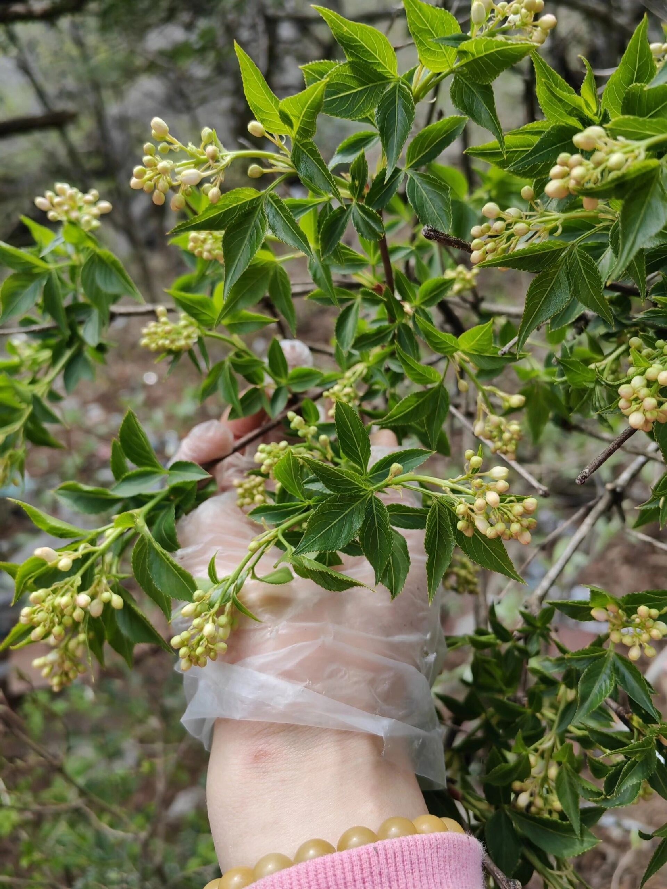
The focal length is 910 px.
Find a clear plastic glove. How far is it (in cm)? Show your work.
Position in the image: (313, 629)
Opposite edges: (177, 456), (441, 784)
Size in pixels = √((441 − 177)² + (784 − 456)²) = 421 px
Real size ≈ 13.4 cm
Distance from the camera = focal length × real size ÷ size in pixels = 910 × 13.4 ÷ 421 = 29.0 cm
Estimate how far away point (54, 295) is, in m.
0.31
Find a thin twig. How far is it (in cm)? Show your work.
Position in the image: (584, 532)
Opposite edges: (529, 610), (641, 457)
Size in pixels = √((641 − 529)² + (610 − 457)²) = 190 px
Real size ≈ 6.8 cm
Distance from the camera = focal length × real size ÷ size in pixels = 910 × 6.8 ÷ 190 = 32.6 cm
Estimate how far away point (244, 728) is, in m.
0.29
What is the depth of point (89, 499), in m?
0.28
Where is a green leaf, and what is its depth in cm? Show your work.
Position in the image: (437, 546)
Opposite edges: (431, 601), (440, 500)
Size in pixels = √((440 − 431)² + (601 − 500)²) = 101 px
Real size ≈ 2.5 cm
Distance from the camera = focal length × real size ÷ size in pixels = 910 × 2.5 ÷ 101 = 22.5 cm
